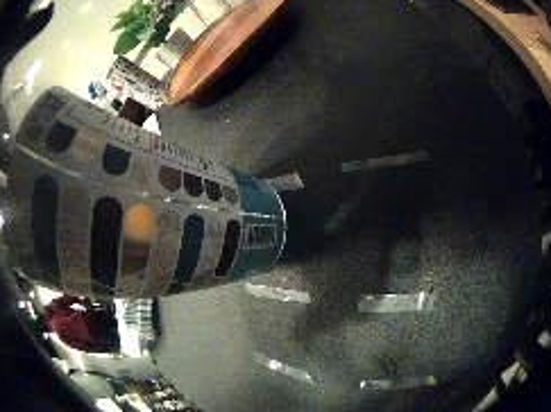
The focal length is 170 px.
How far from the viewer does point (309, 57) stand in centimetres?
12.0

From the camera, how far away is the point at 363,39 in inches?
3.57

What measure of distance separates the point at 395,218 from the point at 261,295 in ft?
0.325

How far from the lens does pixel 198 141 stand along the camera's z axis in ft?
0.635

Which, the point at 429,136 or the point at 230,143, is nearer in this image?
the point at 429,136

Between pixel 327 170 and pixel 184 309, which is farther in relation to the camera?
pixel 184 309

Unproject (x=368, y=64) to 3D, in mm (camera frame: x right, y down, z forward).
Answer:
(71, -107, 89)

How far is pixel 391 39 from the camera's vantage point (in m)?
0.077

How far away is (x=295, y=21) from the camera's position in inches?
5.54

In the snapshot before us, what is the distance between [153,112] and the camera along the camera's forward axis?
0.407 metres

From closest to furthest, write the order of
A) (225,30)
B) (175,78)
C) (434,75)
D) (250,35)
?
(434,75) → (250,35) → (225,30) → (175,78)

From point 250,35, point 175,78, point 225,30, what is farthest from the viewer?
point 175,78

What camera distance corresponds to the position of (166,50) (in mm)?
241

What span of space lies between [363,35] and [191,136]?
0.774 ft

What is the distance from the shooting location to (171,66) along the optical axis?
28.9 cm

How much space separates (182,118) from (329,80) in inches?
9.66

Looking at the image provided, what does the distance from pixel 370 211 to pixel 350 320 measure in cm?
6.4

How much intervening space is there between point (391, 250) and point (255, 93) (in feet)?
0.584

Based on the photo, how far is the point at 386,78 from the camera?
0.082 metres

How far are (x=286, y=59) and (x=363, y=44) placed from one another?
0.081m

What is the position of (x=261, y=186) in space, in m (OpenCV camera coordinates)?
(-0.007, -0.010, 0.090)

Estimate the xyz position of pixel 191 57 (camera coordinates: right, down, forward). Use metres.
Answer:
(-0.160, -0.250, 0.212)

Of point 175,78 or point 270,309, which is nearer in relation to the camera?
point 270,309
